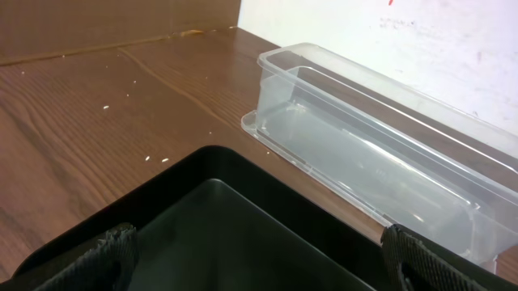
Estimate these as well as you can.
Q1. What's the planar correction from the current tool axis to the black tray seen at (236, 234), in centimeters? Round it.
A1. 2 centimeters left, then 11 centimeters down

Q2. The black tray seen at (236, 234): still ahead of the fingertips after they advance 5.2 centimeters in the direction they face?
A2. yes

